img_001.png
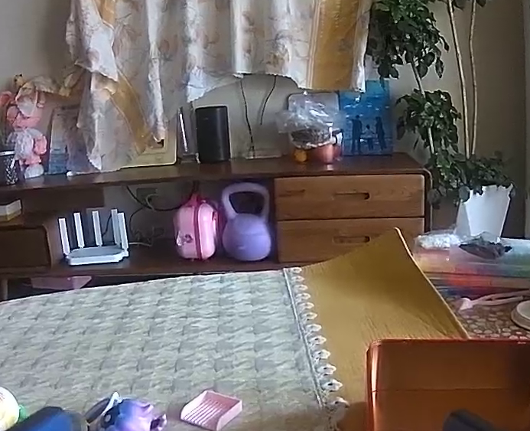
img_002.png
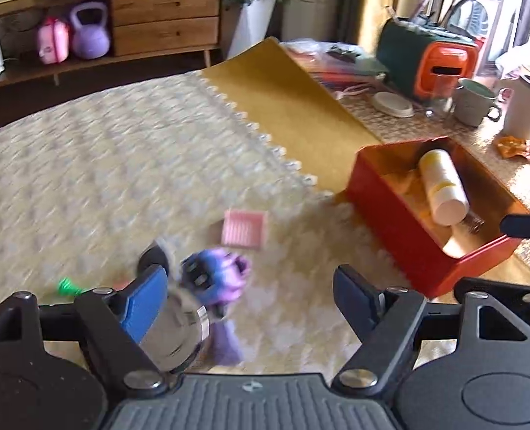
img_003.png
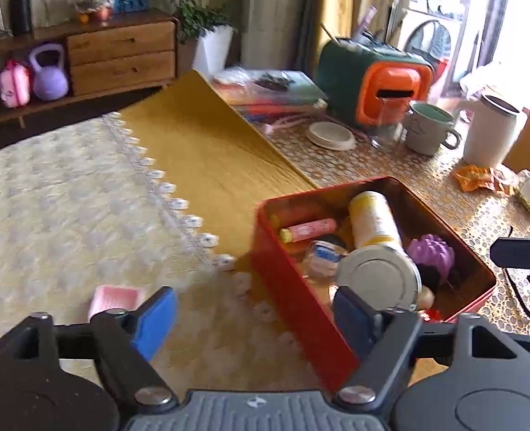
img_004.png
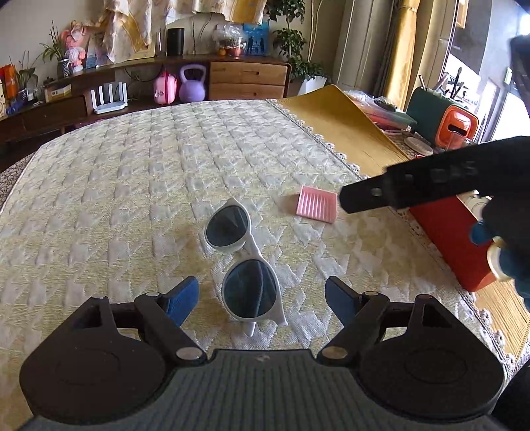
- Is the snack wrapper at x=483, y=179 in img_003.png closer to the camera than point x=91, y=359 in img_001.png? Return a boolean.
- true
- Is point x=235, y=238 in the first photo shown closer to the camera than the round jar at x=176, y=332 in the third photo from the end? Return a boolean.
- false
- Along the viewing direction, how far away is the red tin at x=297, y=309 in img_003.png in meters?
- roughly 0.27 metres
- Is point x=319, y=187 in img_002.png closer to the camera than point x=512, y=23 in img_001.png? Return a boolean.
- true
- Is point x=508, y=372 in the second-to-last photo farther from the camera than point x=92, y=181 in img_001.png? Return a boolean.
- false
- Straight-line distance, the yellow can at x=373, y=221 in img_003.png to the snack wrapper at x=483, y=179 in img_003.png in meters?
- roughly 0.31 metres
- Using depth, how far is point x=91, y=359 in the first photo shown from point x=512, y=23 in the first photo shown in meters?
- roughly 1.84 metres
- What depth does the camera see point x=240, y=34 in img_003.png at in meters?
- roughly 1.68 metres
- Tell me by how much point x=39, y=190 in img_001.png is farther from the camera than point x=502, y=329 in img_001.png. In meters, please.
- roughly 1.39 metres
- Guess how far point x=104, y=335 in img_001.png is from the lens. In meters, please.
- roughly 0.68 metres
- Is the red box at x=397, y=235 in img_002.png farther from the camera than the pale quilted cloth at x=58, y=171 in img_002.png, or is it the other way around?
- the pale quilted cloth
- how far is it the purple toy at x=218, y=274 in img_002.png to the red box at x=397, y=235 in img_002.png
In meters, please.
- roughly 0.19 metres
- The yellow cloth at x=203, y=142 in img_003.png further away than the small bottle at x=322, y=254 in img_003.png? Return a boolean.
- true
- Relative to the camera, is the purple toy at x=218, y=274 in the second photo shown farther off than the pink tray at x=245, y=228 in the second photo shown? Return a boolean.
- false
